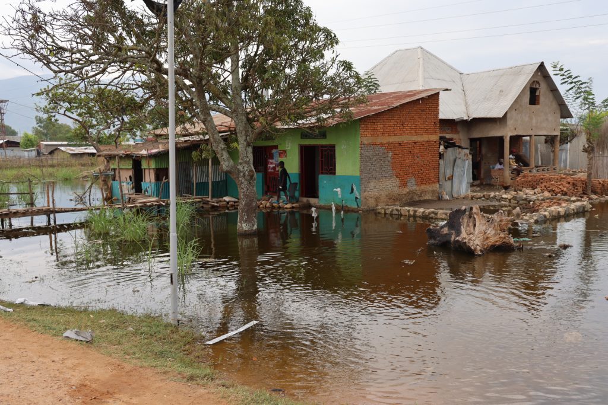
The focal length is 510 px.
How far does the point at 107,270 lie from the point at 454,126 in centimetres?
1871

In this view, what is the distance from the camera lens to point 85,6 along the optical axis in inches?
469

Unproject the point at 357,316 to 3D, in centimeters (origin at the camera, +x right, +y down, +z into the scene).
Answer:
(82, 178, 785)

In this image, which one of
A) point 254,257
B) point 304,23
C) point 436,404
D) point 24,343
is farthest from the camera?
point 304,23

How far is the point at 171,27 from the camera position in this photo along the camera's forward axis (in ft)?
23.0

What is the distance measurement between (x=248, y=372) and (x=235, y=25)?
941cm

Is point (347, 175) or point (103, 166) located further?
point (103, 166)

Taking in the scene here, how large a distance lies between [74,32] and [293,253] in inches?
296

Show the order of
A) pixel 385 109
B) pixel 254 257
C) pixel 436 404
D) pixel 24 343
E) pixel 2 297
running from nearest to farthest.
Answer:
pixel 436 404 < pixel 24 343 < pixel 2 297 < pixel 254 257 < pixel 385 109

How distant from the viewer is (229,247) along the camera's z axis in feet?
43.1

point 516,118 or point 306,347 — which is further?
point 516,118

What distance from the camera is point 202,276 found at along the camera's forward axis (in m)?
10.4

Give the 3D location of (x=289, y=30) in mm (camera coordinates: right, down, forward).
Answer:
(-378, -4474, 13148)

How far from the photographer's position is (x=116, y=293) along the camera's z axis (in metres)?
9.24

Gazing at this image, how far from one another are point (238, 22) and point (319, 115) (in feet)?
13.6

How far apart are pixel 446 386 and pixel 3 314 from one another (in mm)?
6296

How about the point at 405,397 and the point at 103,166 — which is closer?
the point at 405,397

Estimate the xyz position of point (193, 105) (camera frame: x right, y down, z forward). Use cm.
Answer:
(-324, -283, 1482)

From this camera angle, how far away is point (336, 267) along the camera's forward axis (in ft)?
35.6

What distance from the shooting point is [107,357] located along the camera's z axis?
237 inches

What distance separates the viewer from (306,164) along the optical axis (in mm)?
21625

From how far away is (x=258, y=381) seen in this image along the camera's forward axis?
584cm

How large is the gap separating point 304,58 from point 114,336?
983 cm
